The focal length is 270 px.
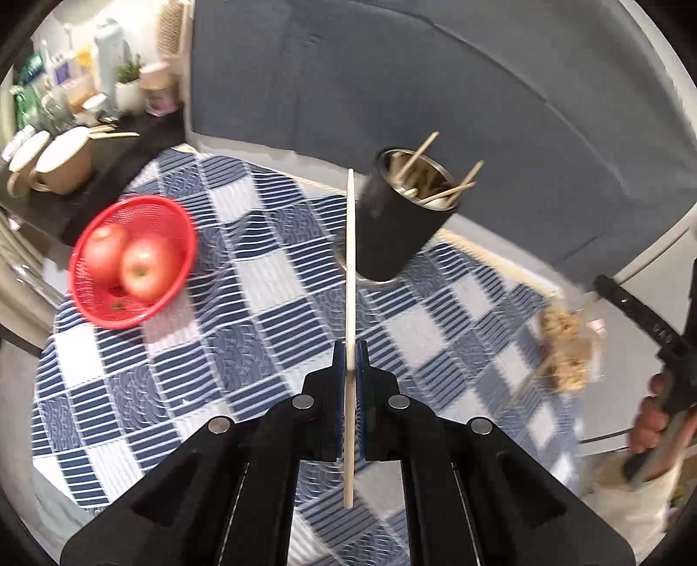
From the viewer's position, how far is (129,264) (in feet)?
0.697

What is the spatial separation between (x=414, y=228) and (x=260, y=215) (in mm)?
228

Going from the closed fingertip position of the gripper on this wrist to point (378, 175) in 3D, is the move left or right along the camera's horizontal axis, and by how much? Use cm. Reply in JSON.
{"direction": "right", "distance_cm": 3.2}

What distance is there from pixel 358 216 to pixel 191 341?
0.245m

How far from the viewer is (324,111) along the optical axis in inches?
14.81

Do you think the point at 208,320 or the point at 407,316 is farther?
the point at 407,316

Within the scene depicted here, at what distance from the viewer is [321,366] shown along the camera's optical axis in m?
0.310

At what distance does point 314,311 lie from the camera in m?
0.338

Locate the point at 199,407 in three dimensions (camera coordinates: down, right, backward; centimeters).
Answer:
(13.7, -16.4, -24.2)

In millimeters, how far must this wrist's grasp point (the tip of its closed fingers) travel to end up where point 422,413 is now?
61

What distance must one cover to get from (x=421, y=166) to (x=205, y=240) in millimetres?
298

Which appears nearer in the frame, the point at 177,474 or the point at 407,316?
the point at 177,474

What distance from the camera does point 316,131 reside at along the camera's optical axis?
41.4 cm

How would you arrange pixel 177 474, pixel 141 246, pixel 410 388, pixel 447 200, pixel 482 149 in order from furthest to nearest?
pixel 482 149, pixel 410 388, pixel 447 200, pixel 141 246, pixel 177 474

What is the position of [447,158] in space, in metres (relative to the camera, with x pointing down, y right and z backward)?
(-0.218, 0.173, -0.409)

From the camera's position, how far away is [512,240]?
0.535 m

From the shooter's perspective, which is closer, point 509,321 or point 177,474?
point 177,474

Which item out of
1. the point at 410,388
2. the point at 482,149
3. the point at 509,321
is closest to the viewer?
the point at 410,388

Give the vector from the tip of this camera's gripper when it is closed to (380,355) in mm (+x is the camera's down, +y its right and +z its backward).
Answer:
(58, 42, -208)

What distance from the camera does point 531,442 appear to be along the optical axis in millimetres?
339

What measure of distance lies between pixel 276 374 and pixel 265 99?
427mm

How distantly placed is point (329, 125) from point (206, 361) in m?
0.401

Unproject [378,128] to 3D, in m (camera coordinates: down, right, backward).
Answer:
(-0.256, 0.051, -0.390)

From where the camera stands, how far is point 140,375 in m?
0.231

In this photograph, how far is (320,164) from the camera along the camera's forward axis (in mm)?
474

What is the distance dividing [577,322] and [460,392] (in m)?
0.389

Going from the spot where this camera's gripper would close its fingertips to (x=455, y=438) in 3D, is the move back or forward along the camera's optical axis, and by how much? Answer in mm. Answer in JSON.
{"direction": "back", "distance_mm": 62}
